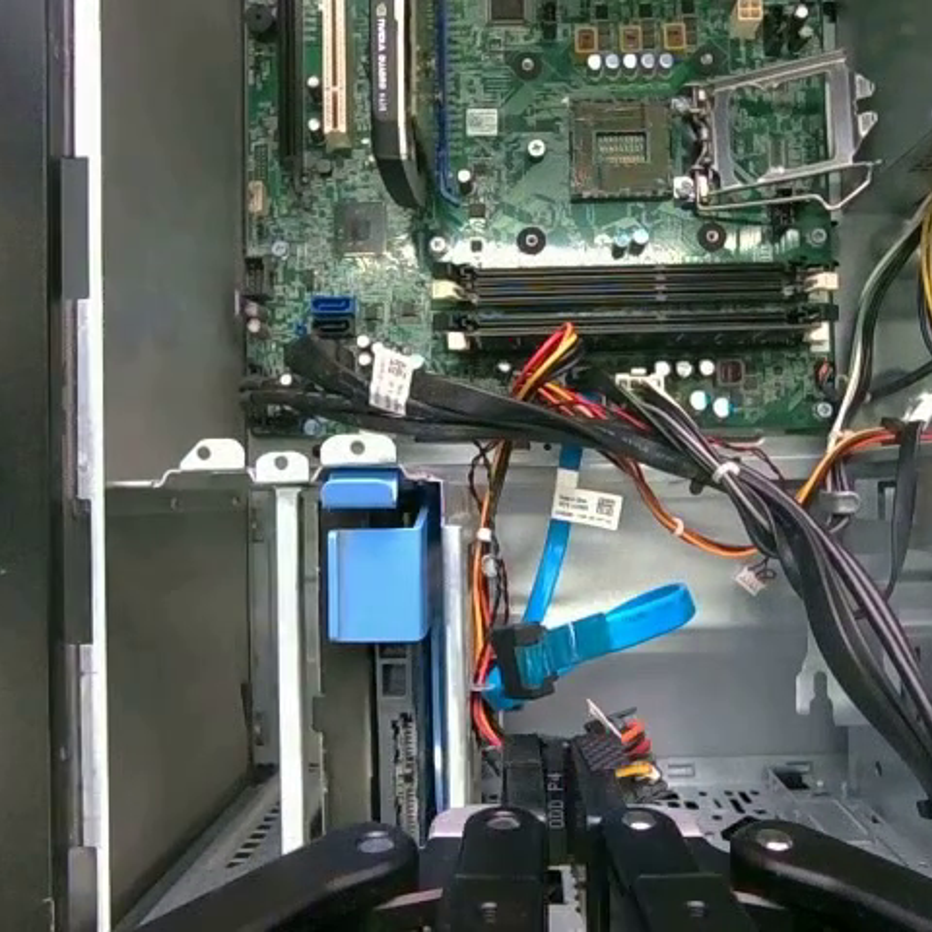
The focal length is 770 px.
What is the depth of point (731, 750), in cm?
33.2
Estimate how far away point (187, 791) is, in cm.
25.1
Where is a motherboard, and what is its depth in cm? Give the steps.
Location: (630, 175)
Edge pixels: (246, 210), (829, 218)
Size in pixels = √((829 − 246)² + (218 − 210)²) = 583 px
Real size ≈ 24.2 cm
Distance from the camera = focal length × real size / size in pixels = 770 × 24.2 / 583 = 32.0 cm
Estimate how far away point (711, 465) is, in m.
0.25
